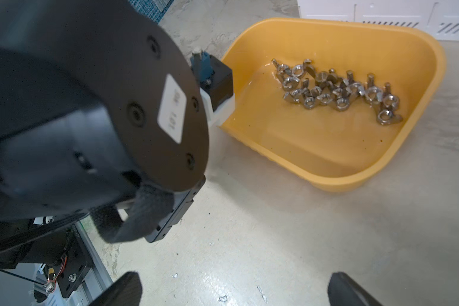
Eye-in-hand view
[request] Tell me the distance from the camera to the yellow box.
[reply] 24.7 cm
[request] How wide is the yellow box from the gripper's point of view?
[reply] 16.8 cm
